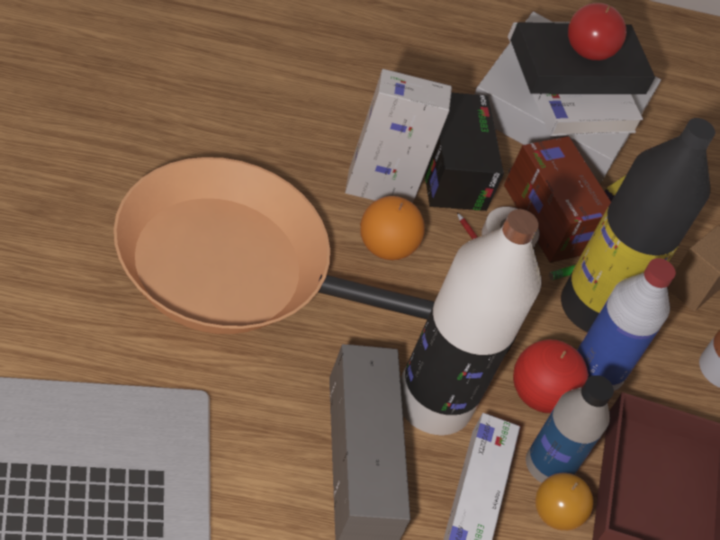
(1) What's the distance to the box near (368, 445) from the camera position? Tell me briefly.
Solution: Maybe 4.8 ft.
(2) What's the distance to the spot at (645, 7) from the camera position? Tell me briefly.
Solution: Maybe 6.9 ft.
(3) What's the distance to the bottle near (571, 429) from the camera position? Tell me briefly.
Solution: Maybe 4.8 ft.
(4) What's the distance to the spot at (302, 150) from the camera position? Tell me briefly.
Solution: Maybe 5.8 ft.
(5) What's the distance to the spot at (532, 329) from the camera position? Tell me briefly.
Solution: Maybe 5.5 ft.
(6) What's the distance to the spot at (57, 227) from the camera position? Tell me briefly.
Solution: Maybe 5.3 ft.
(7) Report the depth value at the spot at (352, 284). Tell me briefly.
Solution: I'd estimate 5.2 ft.
